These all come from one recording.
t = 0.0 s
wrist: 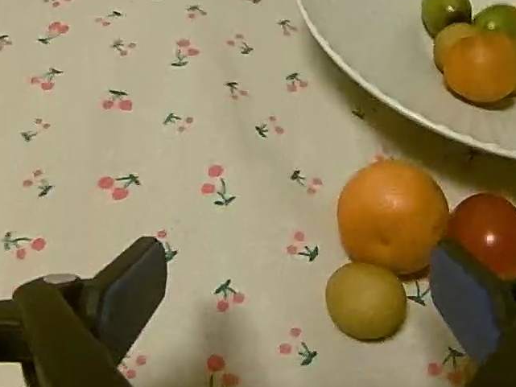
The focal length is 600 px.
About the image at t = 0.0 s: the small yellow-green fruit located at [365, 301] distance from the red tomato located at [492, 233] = 2 inches
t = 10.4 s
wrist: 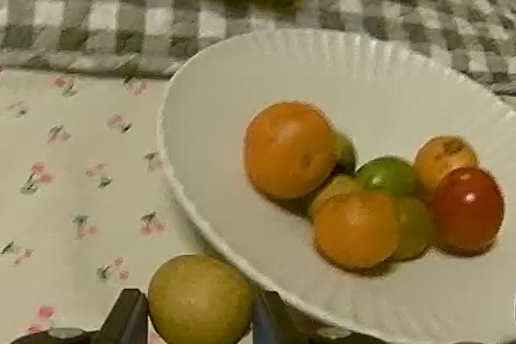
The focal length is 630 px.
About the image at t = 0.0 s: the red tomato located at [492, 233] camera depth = 8 inches
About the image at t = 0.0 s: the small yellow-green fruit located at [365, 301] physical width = 1 inch
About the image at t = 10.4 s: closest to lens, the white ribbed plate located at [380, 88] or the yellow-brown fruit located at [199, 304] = The yellow-brown fruit
